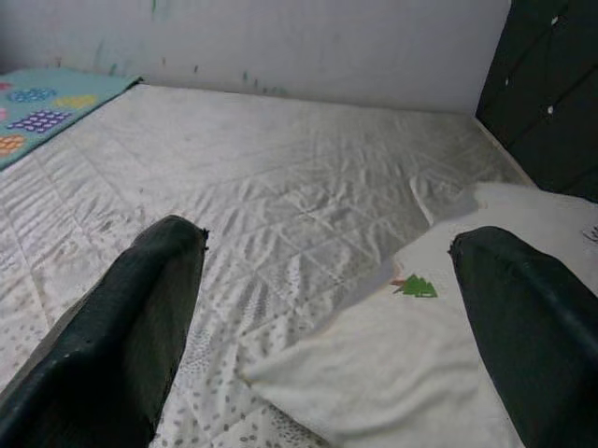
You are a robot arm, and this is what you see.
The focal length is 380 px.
How far back from the lens is the point at [371, 431]? A rough figure will do. Reply in plain English. Roughly 357 millimeters.
What's the camera depth reading for the point at [381, 140]? A rough figure will do. Reply in plain English. The camera is 1118 millimeters from the point at [381, 140].
Judging by depth only, is the point at [48, 133] nearer to the viewer than the point at [376, 348]? True or false? false
How far from the camera would you say the point at [552, 147] is? A rough figure will do. Reply in plain English. The camera is 906 millimeters from the point at [552, 147].
Please tell me the depth of the point at [358, 393] as seen from the camera. A rough figure will do. Reply in plain English. I'd say 374 millimeters.
What is the distance between the camera and the point at [469, 191]? A rough figure will do. Reply in plain English. About 671 millimeters from the camera.
